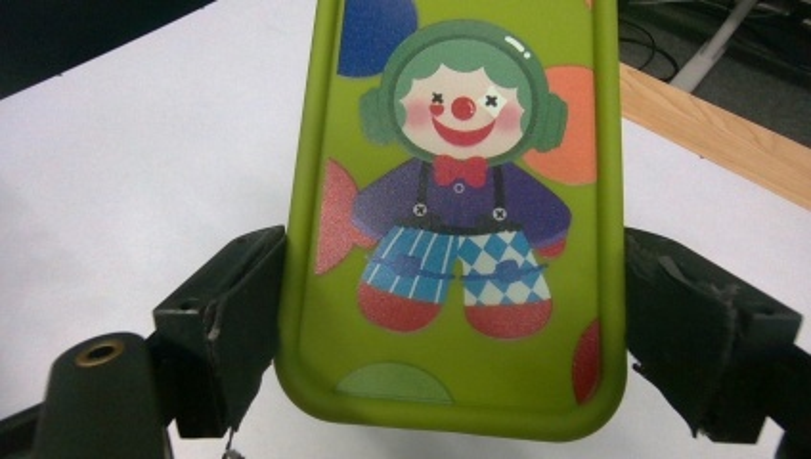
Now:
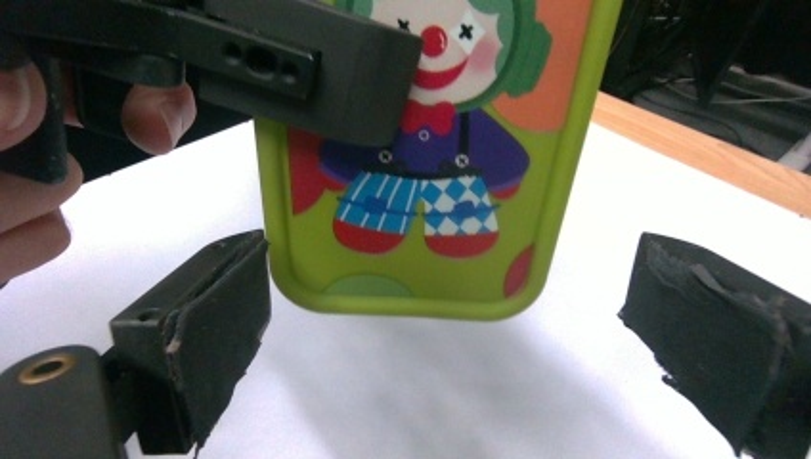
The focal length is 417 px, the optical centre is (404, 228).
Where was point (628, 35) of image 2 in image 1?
out of view
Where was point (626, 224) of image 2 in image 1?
hidden
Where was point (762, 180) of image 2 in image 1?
[668, 113]
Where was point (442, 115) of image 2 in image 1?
moved
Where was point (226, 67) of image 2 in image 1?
moved
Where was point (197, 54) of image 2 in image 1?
moved
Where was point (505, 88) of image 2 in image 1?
moved
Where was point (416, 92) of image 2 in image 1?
moved
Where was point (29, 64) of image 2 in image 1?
moved
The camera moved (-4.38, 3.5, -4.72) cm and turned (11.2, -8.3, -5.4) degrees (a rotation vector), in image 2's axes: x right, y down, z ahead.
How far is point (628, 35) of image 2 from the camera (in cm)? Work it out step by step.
Same point in image 1: out of view, so can't triangulate
Depth by eye ≈ 130.6 cm
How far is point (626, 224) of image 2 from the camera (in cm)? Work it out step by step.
Same point in image 1: hidden, so can't triangulate
Depth by eye ≈ 30.3 cm
